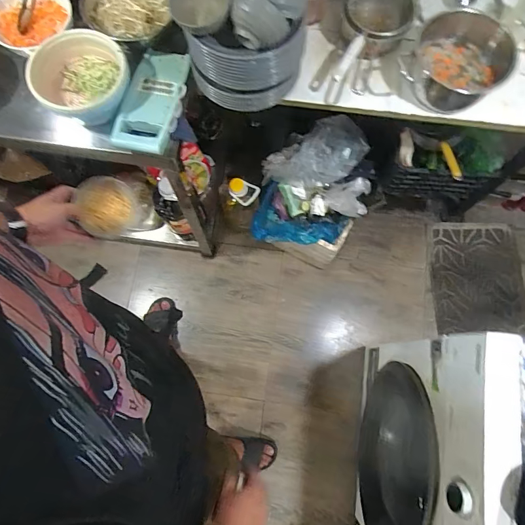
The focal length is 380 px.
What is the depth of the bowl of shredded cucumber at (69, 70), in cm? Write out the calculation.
Endpoints: (24, 74), (130, 74)
Physical size ≈ 22.9 cm
Size in pixels = 130 - 24 = 106 px
Depth = focal length × physical size / size in pixels = 380 × 22.9 / 106 = 82.1 cm
